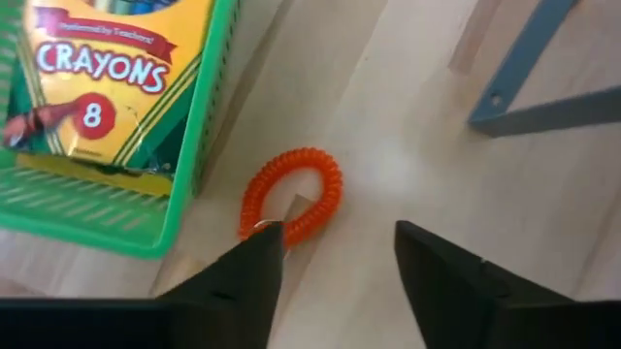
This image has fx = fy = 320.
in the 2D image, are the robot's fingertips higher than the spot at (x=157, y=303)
yes
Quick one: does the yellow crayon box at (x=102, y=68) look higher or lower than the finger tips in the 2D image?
higher
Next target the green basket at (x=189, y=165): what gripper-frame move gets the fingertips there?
2.1 inches to the left, 0.9 inches up and 0.3 inches forward
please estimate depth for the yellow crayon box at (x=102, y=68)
approx. 4.9 inches
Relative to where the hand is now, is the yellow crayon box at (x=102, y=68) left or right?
left
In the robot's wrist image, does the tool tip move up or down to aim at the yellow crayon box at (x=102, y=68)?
up
